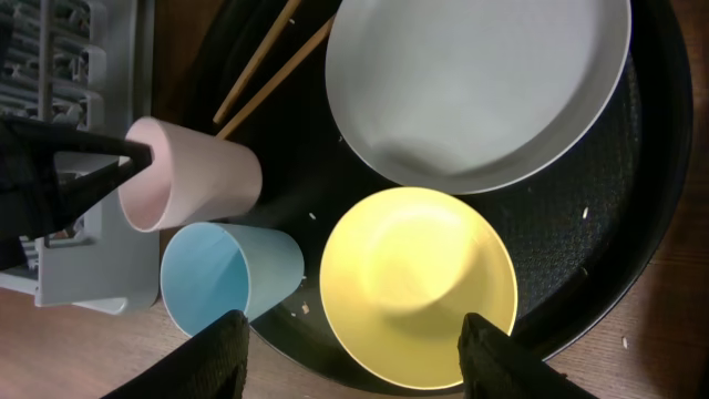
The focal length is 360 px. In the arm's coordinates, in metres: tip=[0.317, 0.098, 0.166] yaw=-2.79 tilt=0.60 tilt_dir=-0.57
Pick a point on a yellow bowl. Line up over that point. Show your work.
Yellow bowl: at (417, 270)
Where the gripper would land: (444, 257)
Gap right in the picture: about -0.019 m
Gap up in the picture: about -0.010 m
Picture right, in the arm's axes = (cos(yaw), sin(yaw)) = (cos(-2.79), sin(-2.79)) = (-0.939, -0.344)
Picture up, in the arm's axes = (-sin(yaw), cos(yaw)) = (0.344, -0.939)
Move = gap right * picture right + gap up * picture up = -0.019 * (-0.939, -0.344) + (-0.010) * (0.344, -0.939) = (0.014, 0.016) m
Target = tip + move = (0.317, 0.098) + (0.014, 0.016) = (0.331, 0.114) m
Distance to move = sqrt(0.014^2 + 0.016^2) = 0.021 m
Already lined up (within 0.02 m)? 0.021 >= 0.02, so no
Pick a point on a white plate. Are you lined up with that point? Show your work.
White plate: at (471, 82)
Where the gripper would land: (444, 257)
Gap right in the picture: about 0.019 m
Gap up in the picture: about 0.121 m
Picture right, in the arm's axes = (cos(yaw), sin(yaw)) = (cos(-2.79), sin(-2.79)) = (-0.939, -0.344)
Picture up, in the arm's axes = (-sin(yaw), cos(yaw)) = (0.344, -0.939)
Move = gap right * picture right + gap up * picture up = 0.019 * (-0.939, -0.344) + 0.121 * (0.344, -0.939) = (0.024, -0.120) m
Target = tip + move = (0.317, 0.098) + (0.024, -0.120) = (0.341, -0.022) m
Distance to move = sqrt(0.024^2 + (-0.120)^2) = 0.122 m
Lined up (within 0.02 m)? 0.122 >= 0.02, so no
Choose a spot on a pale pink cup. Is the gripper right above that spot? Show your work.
Pale pink cup: at (197, 186)
Where the gripper would land: (444, 257)
Gap right in the picture: about -0.152 m
Gap up in the picture: about 0.048 m
Picture right, in the arm's axes = (cos(yaw), sin(yaw)) = (cos(-2.79), sin(-2.79)) = (-0.939, -0.344)
Picture up, in the arm's axes = (-sin(yaw), cos(yaw)) = (0.344, -0.939)
Move = gap right * picture right + gap up * picture up = -0.152 * (-0.939, -0.344) + 0.048 * (0.344, -0.939) = (0.159, 0.007) m
Target = tip + move = (0.317, 0.098) + (0.159, 0.007) = (0.476, 0.105) m
Distance to move = sqrt(0.159^2 + 0.007^2) = 0.159 m
Lined up (within 0.02 m)? 0.159 >= 0.02, so no
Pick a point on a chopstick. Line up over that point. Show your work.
Chopstick: at (324, 31)
Where the gripper would land: (444, 257)
Gap right in the picture: about -0.094 m
Gap up in the picture: about 0.177 m
Picture right, in the arm's axes = (cos(yaw), sin(yaw)) = (cos(-2.79), sin(-2.79)) = (-0.939, -0.344)
Picture up, in the arm's axes = (-sin(yaw), cos(yaw)) = (0.344, -0.939)
Move = gap right * picture right + gap up * picture up = -0.094 * (-0.939, -0.344) + 0.177 * (0.344, -0.939) = (0.149, -0.134) m
Target = tip + move = (0.317, 0.098) + (0.149, -0.134) = (0.466, -0.036) m
Distance to move = sqrt(0.149^2 + (-0.134)^2) = 0.200 m
Already lined up (within 0.02 m)? 0.200 >= 0.02, so no
